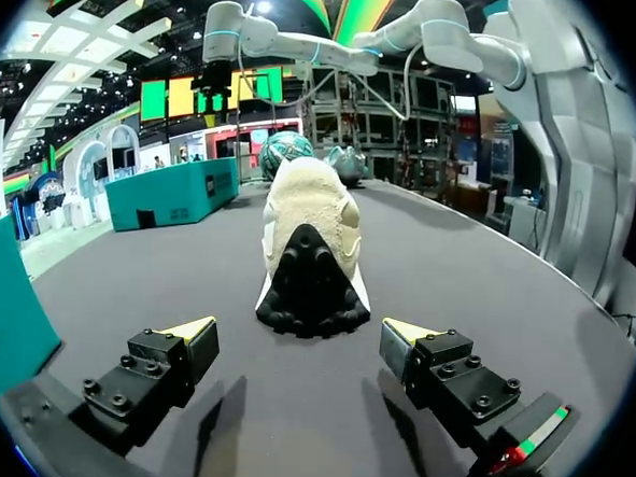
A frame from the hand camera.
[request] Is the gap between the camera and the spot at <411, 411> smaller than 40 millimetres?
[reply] No.
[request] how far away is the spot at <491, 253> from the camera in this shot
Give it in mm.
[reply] ~268 millimetres.
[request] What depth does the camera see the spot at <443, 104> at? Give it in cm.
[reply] ~209.3 centimetres.
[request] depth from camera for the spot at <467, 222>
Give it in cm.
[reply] ~41.0 centimetres.
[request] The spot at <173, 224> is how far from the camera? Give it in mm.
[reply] ~460 millimetres.
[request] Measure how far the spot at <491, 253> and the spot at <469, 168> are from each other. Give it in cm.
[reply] ~424.1 centimetres.
